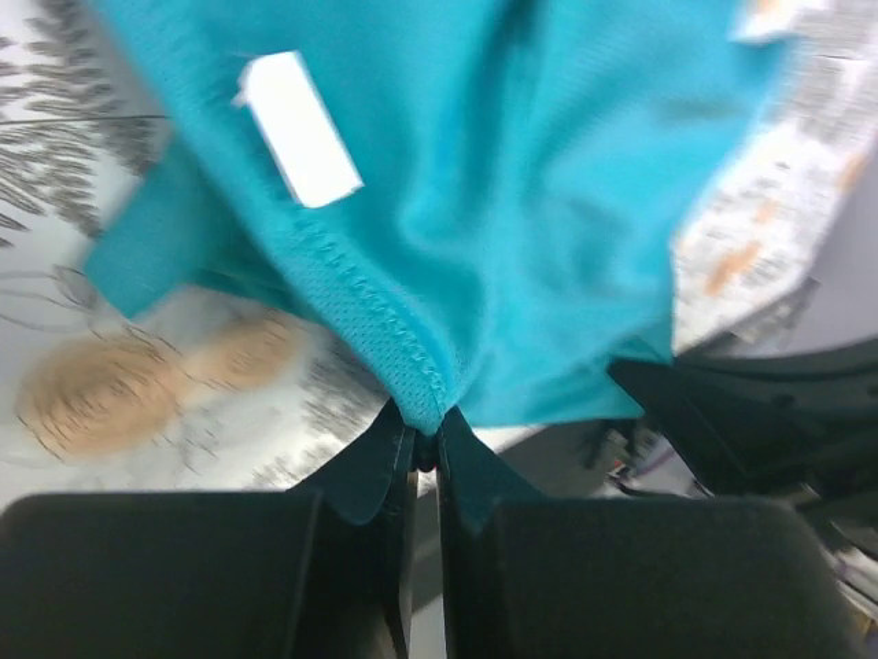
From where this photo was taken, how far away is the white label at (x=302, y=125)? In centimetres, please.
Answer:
~11.2 centimetres
